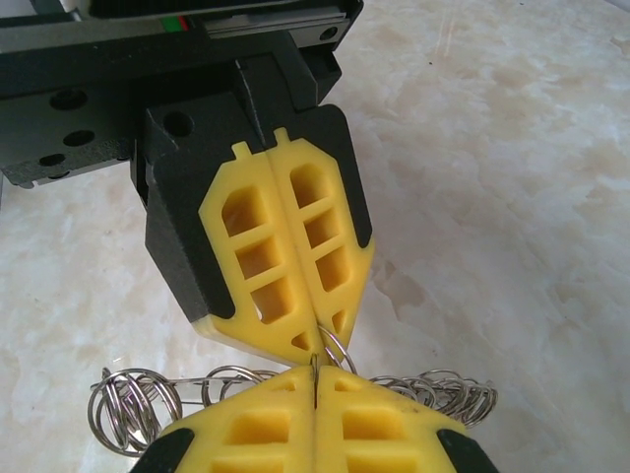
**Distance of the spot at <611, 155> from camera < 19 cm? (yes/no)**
No

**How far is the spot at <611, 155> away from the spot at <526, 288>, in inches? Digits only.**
6.5

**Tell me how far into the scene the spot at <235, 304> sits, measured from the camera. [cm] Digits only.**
8.9

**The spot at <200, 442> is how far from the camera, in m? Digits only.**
0.060

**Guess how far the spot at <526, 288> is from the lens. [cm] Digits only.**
26.4

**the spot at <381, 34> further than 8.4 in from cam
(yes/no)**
Yes

